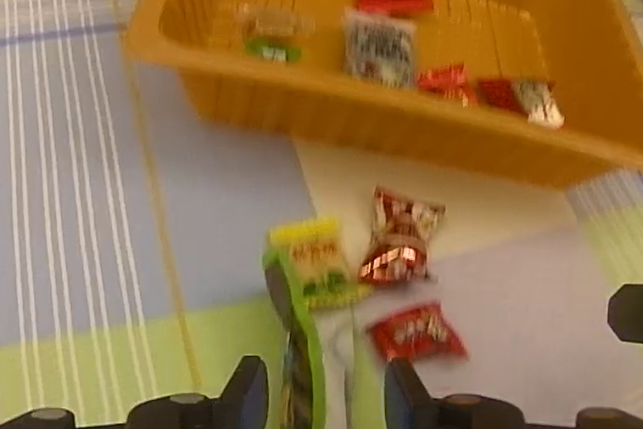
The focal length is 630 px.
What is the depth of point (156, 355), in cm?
23.7
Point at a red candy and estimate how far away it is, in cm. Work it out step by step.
Location: (414, 333)
Edge pixels: (370, 334), (453, 329)
Apparent span = sqrt((453 - 370)^2 + (334 - 329)^2) = 83 px
Physical span: about 3.6 cm
Distance = focal length * physical span / apparent span = 630 * 3.6 / 83 = 27.3 cm
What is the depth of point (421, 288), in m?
0.285
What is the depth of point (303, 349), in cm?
22.2
